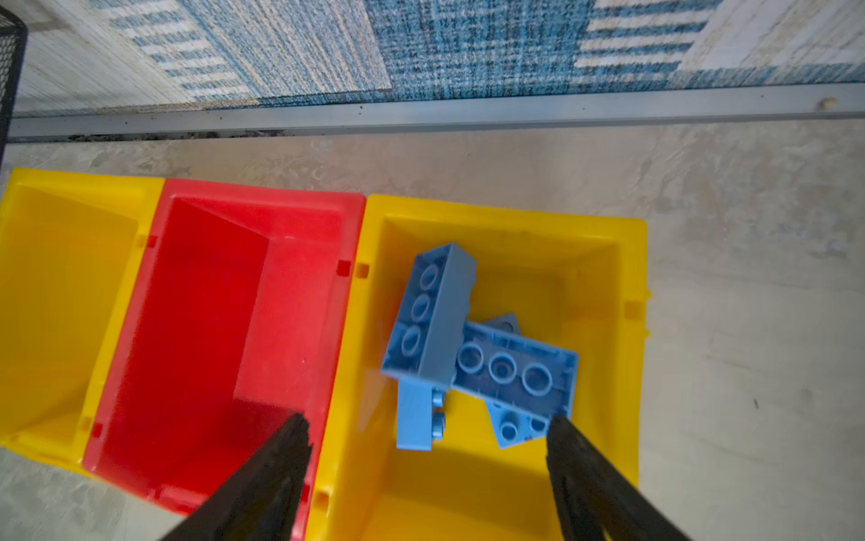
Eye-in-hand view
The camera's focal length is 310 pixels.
Pushed sideways the short way to the frame's border, which border does the yellow bin @ (76, 220) hit, right or left? -> Left
Which side of the image has the red bin @ (226, 354) in it, left or right? -> Left
